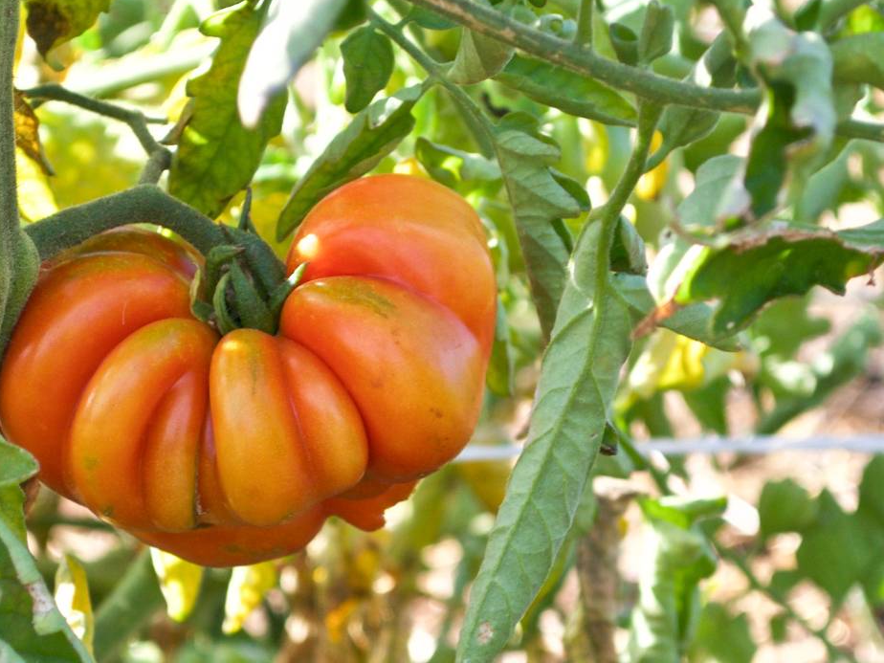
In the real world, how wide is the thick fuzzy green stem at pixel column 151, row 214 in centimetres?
0.9 cm
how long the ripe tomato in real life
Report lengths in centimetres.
11.0 cm
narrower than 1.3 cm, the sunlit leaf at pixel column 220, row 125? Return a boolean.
False
